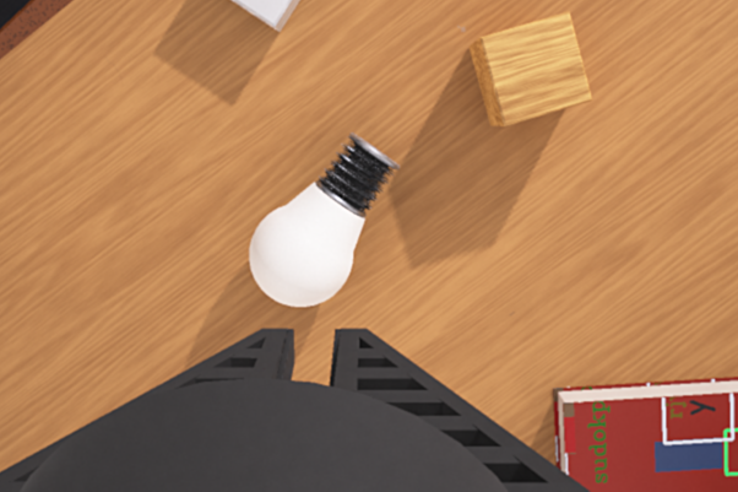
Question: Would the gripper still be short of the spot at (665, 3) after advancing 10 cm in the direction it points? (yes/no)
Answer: yes

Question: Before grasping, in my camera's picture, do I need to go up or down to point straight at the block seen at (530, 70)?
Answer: up

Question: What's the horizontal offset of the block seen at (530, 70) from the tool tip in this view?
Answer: right by 7.2 cm

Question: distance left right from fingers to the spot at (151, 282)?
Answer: left by 8.8 cm

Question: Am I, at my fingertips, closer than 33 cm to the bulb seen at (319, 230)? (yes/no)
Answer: yes

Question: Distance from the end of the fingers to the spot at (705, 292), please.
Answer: 25.2 cm

